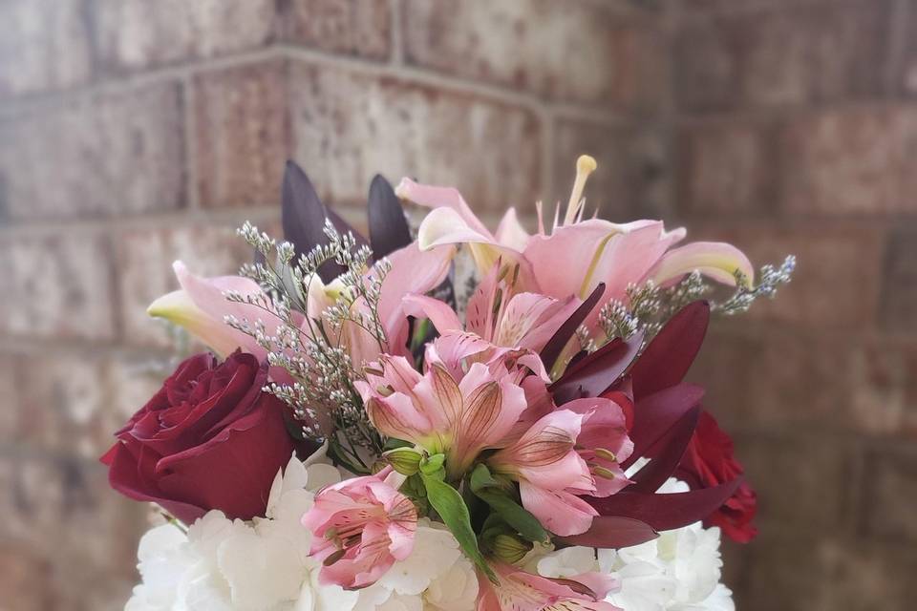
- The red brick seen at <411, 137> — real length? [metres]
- I'd say 0.185 m.
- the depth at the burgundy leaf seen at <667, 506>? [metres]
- 0.433 m, roughly.
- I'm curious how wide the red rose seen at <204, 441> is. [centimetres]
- My estimate is 8.1 cm.
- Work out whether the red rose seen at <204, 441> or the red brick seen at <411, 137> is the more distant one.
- That would be the red brick.
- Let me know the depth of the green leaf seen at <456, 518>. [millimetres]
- The green leaf seen at <456, 518> sits about 402 mm away.
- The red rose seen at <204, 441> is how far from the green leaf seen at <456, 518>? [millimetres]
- It's about 118 mm.
